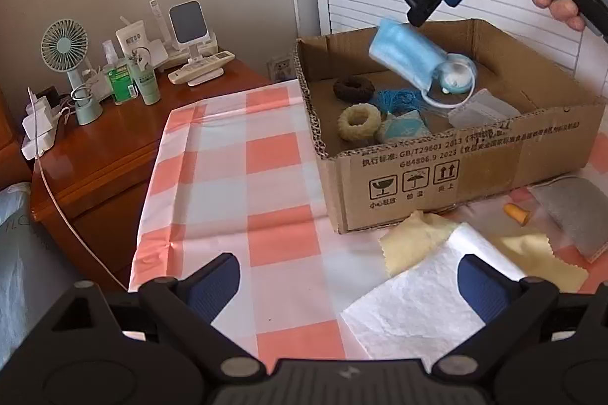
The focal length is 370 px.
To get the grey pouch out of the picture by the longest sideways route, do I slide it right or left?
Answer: left
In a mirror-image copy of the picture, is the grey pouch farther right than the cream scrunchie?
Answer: no
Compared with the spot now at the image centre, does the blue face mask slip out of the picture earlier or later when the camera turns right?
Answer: later
